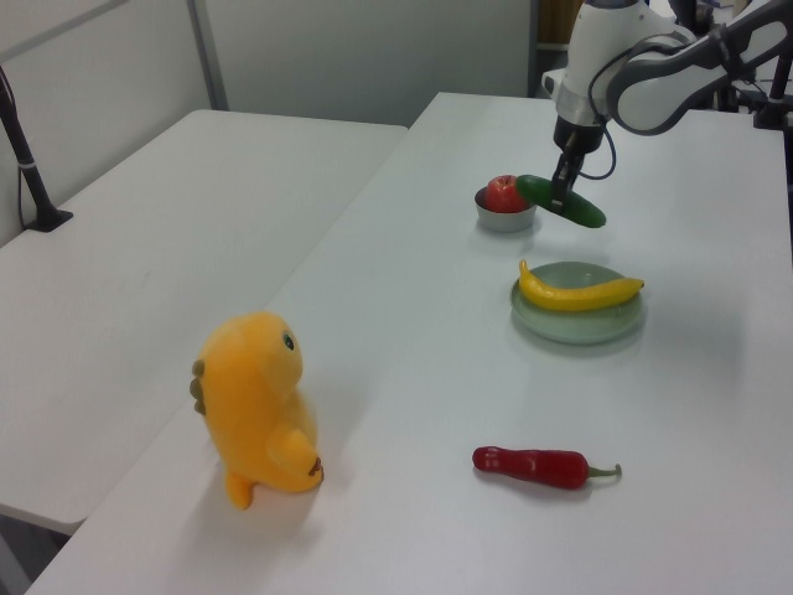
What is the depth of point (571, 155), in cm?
115.7
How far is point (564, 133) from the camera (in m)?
1.141
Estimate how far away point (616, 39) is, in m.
1.010
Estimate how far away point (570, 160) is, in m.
1.163
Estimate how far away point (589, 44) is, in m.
1.024
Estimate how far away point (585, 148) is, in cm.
114.6
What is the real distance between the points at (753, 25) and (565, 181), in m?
0.353
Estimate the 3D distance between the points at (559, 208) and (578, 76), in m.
0.239
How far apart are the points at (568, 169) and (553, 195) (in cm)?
5.4
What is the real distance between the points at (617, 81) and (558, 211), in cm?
30.0
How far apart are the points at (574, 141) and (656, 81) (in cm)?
21.0
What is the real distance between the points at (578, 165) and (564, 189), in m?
0.047
